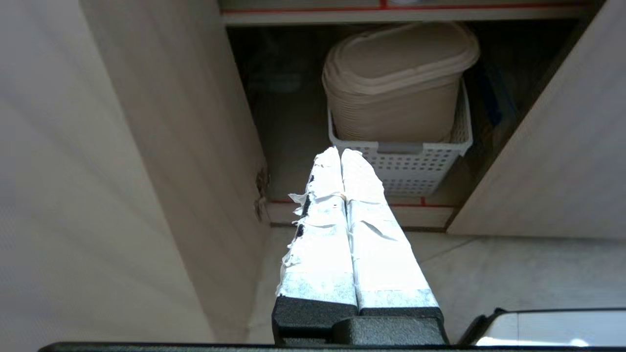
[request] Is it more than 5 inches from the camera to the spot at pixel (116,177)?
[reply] Yes.
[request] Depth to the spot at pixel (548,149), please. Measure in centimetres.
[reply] Roughly 44.0 centimetres.
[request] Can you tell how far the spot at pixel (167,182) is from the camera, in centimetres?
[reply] Roughly 33.2 centimetres.
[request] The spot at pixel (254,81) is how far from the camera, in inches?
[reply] Roughly 37.4 inches.
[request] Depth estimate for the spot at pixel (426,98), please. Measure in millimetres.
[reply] Roughly 525 millimetres.
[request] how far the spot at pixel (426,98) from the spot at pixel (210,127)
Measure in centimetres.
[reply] Roughly 34.9 centimetres.
